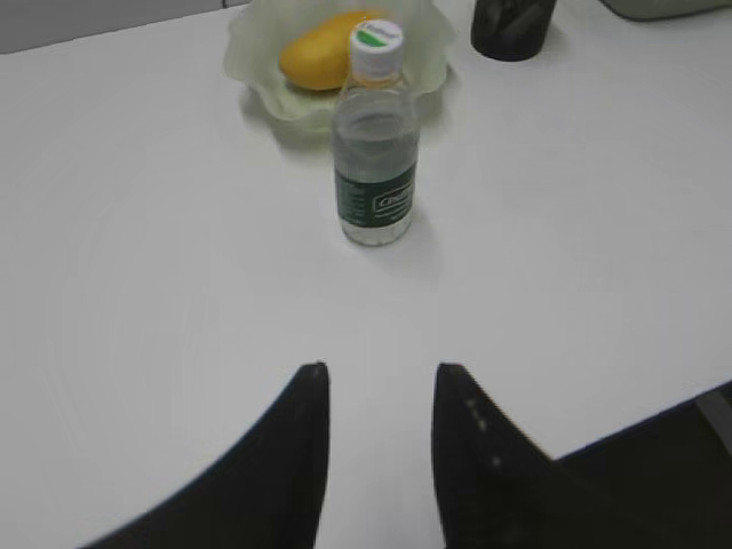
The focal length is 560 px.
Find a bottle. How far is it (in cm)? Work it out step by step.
Pixel: (374, 117)
Edge pixels: (332, 132), (418, 132)
Apparent size = 418 - 332 = 86 px
True size: about 5.4 cm
Distance = focal length * true size / apparent size = 560 * 5.4 / 86 = 35.2 cm
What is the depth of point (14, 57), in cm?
57.9
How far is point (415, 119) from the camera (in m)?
0.354
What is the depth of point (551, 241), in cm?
43.0
